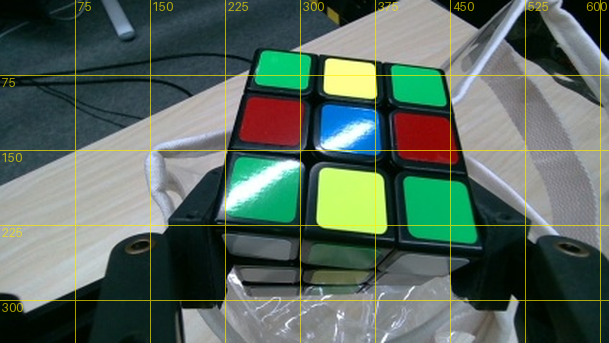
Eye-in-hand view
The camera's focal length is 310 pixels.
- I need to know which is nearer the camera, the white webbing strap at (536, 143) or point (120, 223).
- the white webbing strap at (536, 143)
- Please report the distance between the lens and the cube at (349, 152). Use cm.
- 7.5 centimetres
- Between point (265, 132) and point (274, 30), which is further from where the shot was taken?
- point (274, 30)
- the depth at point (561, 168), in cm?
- 19.0 centimetres
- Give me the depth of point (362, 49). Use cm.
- 44.5 centimetres
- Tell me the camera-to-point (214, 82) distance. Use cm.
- 132.4 centimetres
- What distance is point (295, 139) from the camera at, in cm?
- 7.7 centimetres
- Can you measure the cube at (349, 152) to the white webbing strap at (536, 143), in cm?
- 19.0 centimetres
